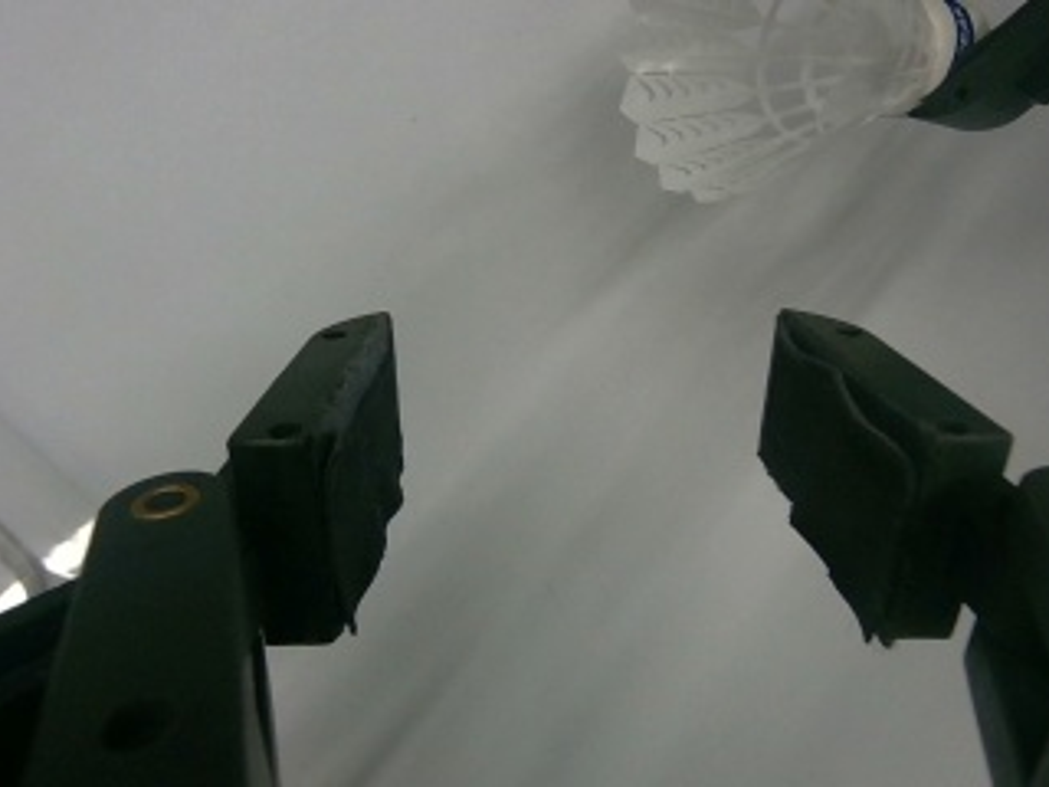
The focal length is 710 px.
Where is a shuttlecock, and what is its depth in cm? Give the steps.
Location: (758, 73)
Endpoints: (624, 101), (919, 101)
Size in the image = 919 - 624 = 295 px
True size ≈ 6.5 cm
Distance from the camera = focal length × true size / size in the image = 710 × 6.5 / 295 = 15.6 cm
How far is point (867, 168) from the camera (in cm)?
22.0
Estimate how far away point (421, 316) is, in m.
0.18
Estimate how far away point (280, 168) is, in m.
0.20
